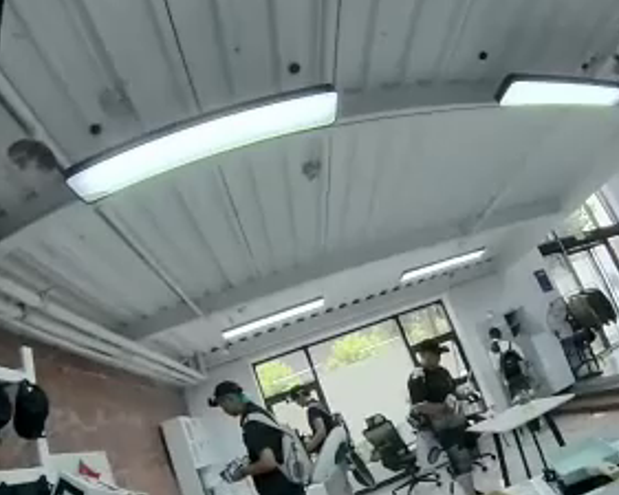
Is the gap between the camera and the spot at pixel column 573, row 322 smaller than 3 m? no
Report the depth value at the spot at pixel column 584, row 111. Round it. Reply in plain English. It's 2.5 m away.
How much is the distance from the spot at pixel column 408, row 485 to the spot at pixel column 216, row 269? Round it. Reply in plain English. I'd say 3.3 m.
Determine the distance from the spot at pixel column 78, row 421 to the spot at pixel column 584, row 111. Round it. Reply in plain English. Just about 4.9 m.
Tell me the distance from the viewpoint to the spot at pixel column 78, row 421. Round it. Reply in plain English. Looks like 2.2 m.
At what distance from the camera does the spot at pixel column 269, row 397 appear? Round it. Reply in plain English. Depth: 4.1 m.
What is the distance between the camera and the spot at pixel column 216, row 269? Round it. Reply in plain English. Roughly 3.1 m from the viewpoint.
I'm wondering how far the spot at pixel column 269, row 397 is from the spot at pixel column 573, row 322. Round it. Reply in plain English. Just about 4.7 m.
